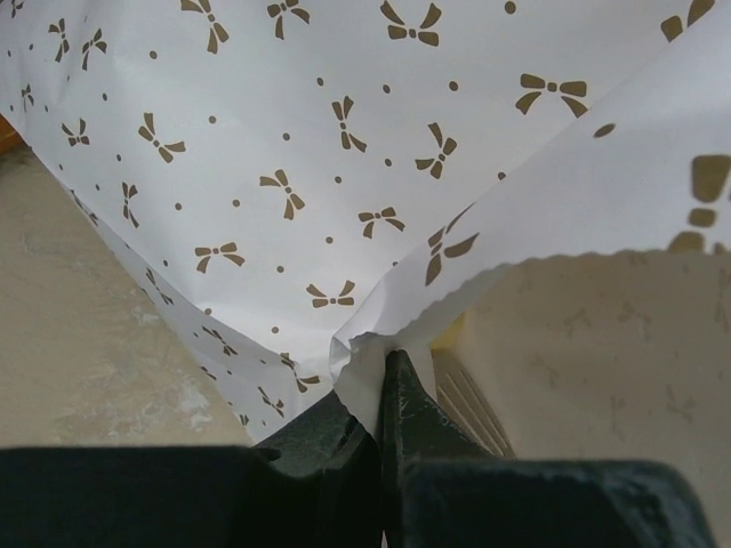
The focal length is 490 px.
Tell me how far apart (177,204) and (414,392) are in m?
0.123

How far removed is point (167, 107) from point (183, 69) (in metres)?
0.015

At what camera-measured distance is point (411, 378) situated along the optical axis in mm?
116

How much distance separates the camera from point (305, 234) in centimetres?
18.0

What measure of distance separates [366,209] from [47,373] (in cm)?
27.3

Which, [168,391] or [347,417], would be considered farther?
[168,391]

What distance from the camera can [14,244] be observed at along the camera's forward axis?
0.339 meters

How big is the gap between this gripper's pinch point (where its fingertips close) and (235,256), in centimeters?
7.2

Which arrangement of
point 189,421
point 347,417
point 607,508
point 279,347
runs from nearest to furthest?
point 607,508
point 347,417
point 279,347
point 189,421

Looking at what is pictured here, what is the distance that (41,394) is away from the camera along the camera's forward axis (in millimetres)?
333

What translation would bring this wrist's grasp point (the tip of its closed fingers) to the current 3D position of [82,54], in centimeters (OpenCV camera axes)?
(-10.8, -10.5, 3.9)

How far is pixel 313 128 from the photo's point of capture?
171mm

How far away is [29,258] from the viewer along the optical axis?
338 millimetres

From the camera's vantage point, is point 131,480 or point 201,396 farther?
point 201,396

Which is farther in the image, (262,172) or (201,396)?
(201,396)

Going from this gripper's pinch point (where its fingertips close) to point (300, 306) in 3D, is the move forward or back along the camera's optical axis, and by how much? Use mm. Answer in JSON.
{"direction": "forward", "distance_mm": 32}

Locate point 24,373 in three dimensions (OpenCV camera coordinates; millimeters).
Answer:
(-218, 64, 334)

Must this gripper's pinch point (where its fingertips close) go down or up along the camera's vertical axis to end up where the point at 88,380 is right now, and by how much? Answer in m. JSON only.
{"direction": "down", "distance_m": 0.043}

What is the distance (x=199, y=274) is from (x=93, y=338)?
0.191 metres

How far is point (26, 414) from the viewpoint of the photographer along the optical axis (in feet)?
1.092

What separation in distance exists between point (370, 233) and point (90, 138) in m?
0.113

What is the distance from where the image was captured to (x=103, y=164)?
0.195 meters

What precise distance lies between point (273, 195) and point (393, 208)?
44 mm

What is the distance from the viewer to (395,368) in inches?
4.77

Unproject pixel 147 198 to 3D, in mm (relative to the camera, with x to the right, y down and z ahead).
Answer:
(-80, -28, 189)

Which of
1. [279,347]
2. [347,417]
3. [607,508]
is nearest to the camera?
[607,508]

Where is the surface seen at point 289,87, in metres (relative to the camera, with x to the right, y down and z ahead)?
(-0.025, -0.063, 0.169)
